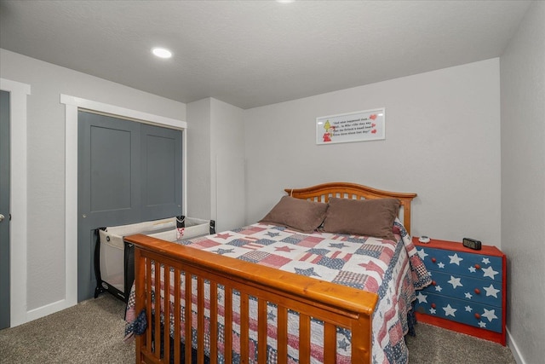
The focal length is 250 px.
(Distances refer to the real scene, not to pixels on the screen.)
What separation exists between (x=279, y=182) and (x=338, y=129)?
3.40 ft

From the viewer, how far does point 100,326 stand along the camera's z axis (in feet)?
6.82

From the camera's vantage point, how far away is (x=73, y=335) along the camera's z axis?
1.97 metres

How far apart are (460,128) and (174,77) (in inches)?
112

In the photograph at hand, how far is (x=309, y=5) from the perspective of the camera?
1.52m

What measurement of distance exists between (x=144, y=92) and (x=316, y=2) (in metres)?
2.36

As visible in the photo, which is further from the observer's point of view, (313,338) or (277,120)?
(277,120)

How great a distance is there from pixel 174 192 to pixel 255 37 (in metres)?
2.26

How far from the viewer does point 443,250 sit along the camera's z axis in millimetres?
2094

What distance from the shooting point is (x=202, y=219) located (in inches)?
128

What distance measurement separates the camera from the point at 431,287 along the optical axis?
2133 millimetres

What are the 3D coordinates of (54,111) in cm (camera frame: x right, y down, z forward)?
(-201, -65, 230)

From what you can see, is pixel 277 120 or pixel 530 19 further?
pixel 277 120

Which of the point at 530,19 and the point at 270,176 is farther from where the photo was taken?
the point at 270,176

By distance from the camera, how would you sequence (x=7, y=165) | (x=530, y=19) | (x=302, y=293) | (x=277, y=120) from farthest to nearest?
(x=277, y=120)
(x=7, y=165)
(x=530, y=19)
(x=302, y=293)

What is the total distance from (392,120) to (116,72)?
9.41ft

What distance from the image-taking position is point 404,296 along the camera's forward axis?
1824mm

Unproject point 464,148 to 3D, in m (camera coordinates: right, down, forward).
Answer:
(1.78, -0.31, 2.30)

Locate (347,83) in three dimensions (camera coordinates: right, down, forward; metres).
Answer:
(0.83, -1.09, 2.77)

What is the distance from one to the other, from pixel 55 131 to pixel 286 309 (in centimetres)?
264

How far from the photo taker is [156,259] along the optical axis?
4.90ft

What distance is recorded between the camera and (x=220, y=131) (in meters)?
3.34

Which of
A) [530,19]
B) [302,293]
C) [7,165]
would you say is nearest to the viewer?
[302,293]
